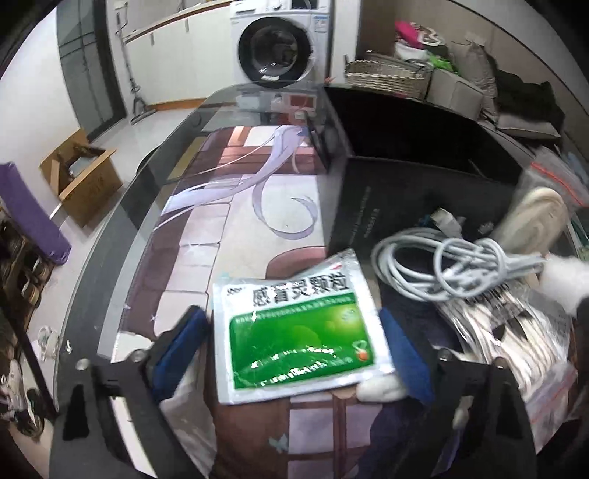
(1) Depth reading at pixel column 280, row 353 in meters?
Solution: That's 0.097 m.
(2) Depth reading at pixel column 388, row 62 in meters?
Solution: That's 0.957 m.
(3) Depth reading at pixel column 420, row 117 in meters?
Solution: That's 0.160 m.
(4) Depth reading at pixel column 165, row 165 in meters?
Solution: That's 0.211 m.
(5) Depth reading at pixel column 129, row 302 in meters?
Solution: That's 0.118 m.
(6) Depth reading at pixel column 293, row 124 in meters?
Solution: That's 0.258 m.
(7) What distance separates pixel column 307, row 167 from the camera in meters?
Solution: Approximately 0.199 m.
